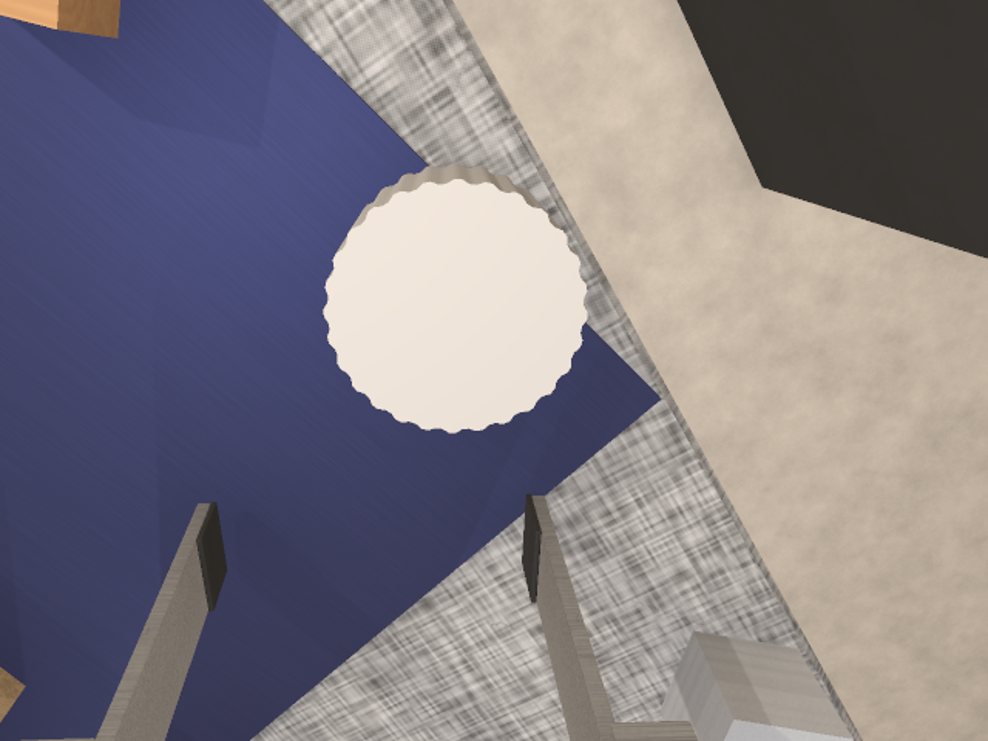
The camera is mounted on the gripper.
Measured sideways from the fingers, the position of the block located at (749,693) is 9.9 cm to the right.
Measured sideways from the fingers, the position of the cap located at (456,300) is 1.9 cm to the right.
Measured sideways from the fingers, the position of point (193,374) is 4.4 cm to the left.
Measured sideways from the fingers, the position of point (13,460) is 9.6 cm to the left.
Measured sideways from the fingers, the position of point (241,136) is 2.7 cm to the left.
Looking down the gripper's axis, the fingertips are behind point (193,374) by 0.8 cm.
